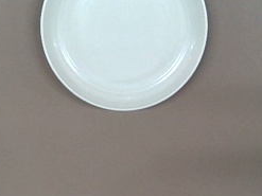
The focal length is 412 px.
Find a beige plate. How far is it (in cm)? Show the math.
Pixel: (124, 25)
Opposite edges: (40, 25), (207, 25)
Size in pixels = 207 - 40 = 167 px
Physical size ≈ 19.8 cm
Depth = focal length · physical size / size in pixels = 412 · 19.8 / 167 = 48.8 cm
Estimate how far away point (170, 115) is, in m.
0.547
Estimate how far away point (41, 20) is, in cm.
48.3
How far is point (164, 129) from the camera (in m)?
0.554
